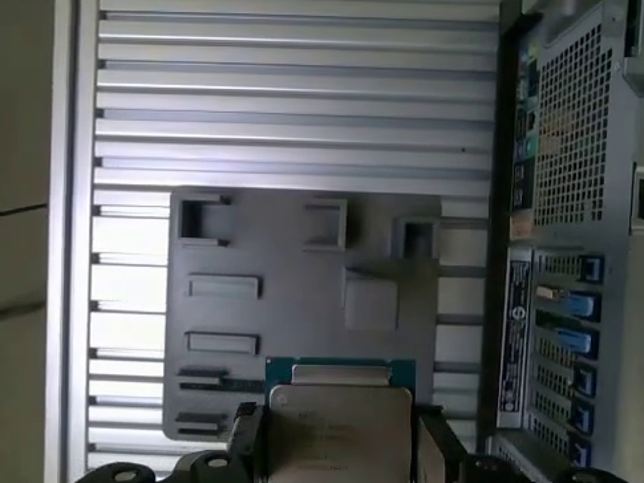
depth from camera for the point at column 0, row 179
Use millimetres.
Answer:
The distance from the camera to the point at column 0, row 179 is 1221 mm.
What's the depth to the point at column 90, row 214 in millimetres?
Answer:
The estimated depth of the point at column 90, row 214 from the camera is 425 mm.
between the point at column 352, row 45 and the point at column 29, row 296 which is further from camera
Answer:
Depth comparison of the point at column 352, row 45 and the point at column 29, row 296: the farther is the point at column 29, row 296.
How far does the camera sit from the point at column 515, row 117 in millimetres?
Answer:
Along the camera's viewing axis, the point at column 515, row 117 is 410 mm out.
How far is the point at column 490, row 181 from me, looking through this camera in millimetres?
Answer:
Relative to the camera, the point at column 490, row 181 sits at a depth of 430 mm.
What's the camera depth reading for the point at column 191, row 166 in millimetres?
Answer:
From the viewpoint of this photo, the point at column 191, row 166 is 428 mm away.
